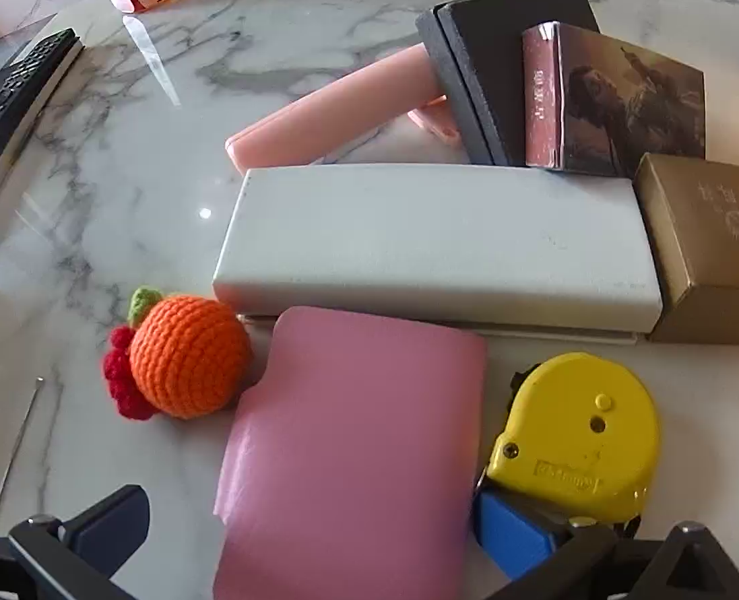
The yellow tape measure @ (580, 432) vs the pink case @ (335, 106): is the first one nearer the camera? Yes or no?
yes
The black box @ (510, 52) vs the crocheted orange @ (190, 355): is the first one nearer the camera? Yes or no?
no
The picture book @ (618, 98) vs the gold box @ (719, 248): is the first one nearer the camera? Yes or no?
no
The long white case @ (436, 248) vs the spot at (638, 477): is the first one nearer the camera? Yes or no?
no
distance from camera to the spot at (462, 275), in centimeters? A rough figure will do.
16 cm
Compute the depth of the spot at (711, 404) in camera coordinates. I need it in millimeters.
153 mm
